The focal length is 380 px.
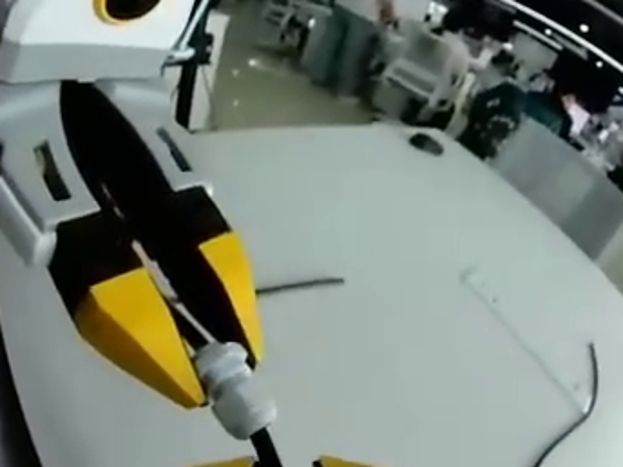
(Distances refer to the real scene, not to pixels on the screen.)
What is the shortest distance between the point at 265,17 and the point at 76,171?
4.824 metres

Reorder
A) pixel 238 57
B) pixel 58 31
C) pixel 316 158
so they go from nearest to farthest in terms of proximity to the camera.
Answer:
1. pixel 58 31
2. pixel 316 158
3. pixel 238 57

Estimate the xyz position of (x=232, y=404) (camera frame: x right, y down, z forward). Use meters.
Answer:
(-0.024, 0.053, 0.109)

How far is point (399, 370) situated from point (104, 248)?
34.7 cm

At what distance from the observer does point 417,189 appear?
2.425 ft

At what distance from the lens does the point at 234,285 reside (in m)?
0.133

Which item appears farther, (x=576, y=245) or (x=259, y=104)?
(x=259, y=104)

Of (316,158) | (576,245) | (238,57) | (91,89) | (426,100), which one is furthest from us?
(238,57)

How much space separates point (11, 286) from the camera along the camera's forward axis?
0.293 m

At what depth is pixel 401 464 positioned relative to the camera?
29.4 centimetres

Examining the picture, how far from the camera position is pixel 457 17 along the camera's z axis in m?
2.868

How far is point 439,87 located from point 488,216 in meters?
2.345

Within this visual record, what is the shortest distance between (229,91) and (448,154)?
228.9 centimetres

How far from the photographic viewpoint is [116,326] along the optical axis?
0.316 feet

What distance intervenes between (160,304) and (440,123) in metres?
3.262

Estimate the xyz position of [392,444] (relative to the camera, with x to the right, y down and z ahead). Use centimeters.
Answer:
(7.8, 19.0, 30.8)

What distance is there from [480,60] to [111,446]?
3720 millimetres

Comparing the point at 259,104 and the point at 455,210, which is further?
the point at 259,104

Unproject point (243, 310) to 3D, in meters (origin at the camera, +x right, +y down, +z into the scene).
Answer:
(-0.024, 0.027, 0.131)

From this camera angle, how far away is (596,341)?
0.576 metres

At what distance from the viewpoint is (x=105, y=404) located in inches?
9.88

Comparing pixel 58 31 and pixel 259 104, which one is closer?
pixel 58 31

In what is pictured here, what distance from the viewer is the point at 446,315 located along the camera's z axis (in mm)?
474
